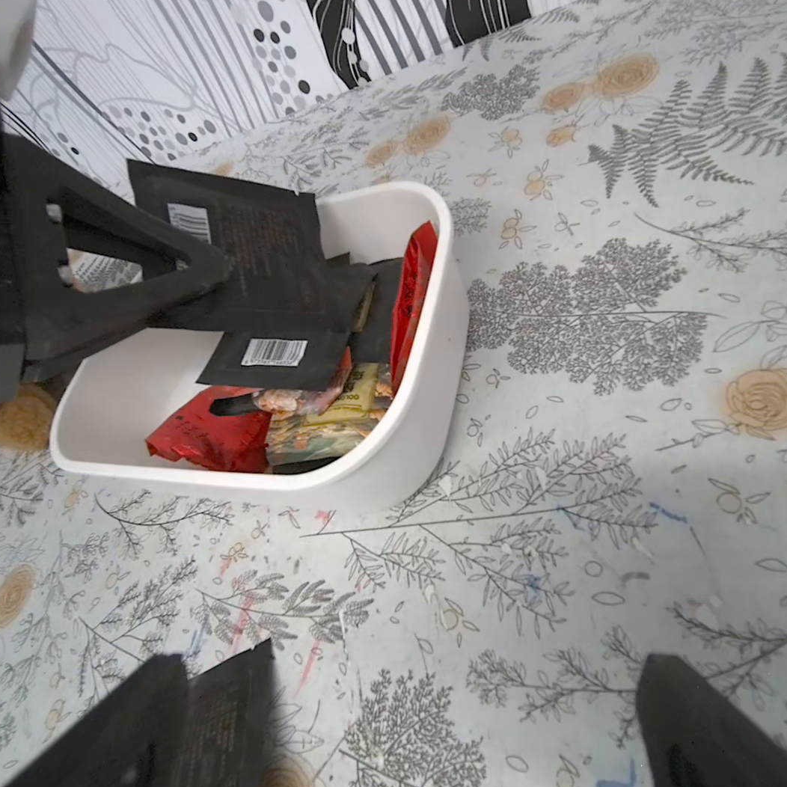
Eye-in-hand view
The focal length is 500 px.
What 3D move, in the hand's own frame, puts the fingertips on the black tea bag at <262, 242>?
77 millimetres left, 40 millimetres up and 194 millimetres forward
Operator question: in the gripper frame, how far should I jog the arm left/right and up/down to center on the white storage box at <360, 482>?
23 millimetres left and 33 millimetres down
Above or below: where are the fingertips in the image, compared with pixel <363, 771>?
above
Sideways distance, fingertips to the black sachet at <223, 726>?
86 millimetres left
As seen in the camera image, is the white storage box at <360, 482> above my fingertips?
yes
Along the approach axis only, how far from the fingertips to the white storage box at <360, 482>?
106 millimetres
